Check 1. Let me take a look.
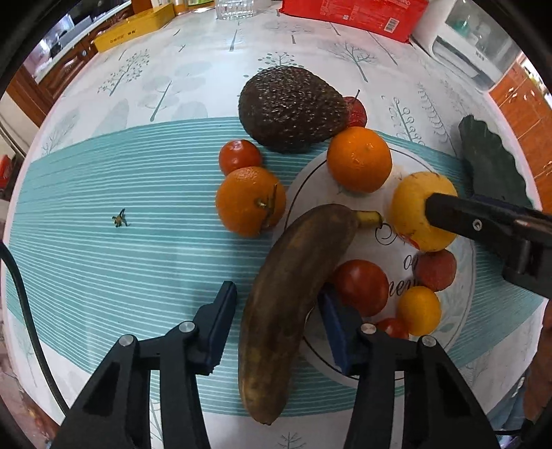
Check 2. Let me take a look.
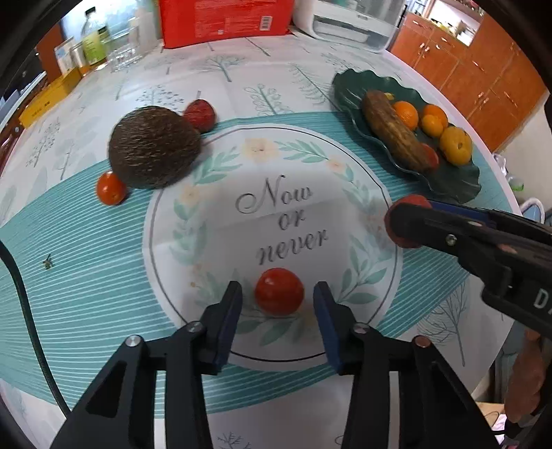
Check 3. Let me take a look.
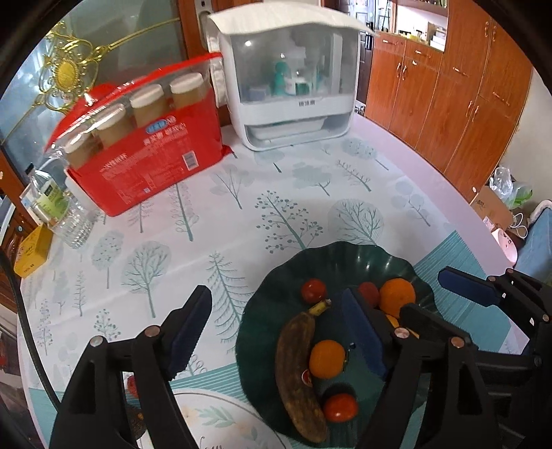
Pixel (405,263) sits 22.7 centimetres from the camera.
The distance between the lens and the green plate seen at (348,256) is 24.8 centimetres.
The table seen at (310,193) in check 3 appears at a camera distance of 33.6 centimetres.
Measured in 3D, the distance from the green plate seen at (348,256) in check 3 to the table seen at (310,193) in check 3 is 13.1 centimetres.
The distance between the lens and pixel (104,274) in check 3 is 27.0 centimetres.
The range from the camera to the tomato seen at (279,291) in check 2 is 11.0 centimetres.
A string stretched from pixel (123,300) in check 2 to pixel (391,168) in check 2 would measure 26.1 centimetres.
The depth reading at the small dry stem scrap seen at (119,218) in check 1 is 13.2 centimetres.
